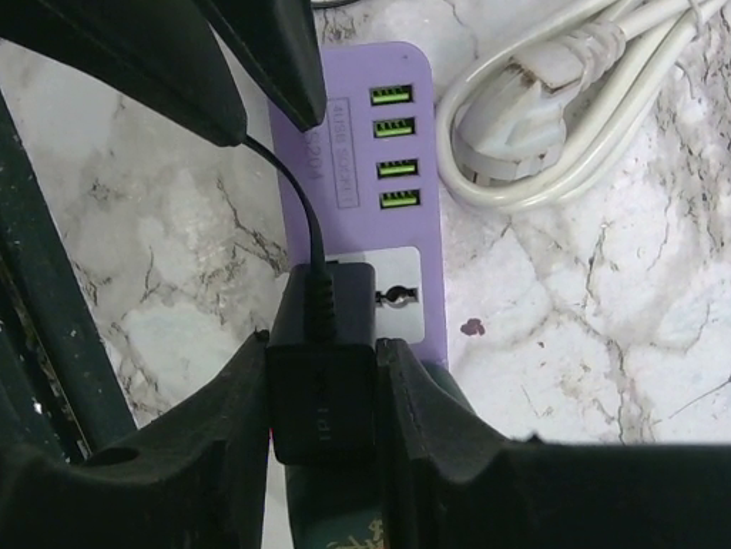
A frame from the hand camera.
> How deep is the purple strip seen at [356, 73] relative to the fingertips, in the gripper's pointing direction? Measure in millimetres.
61
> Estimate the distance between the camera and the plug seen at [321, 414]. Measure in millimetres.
133
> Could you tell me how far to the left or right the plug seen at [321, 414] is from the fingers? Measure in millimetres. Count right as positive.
-4
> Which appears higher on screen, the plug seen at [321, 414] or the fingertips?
the fingertips
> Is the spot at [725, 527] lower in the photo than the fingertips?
yes
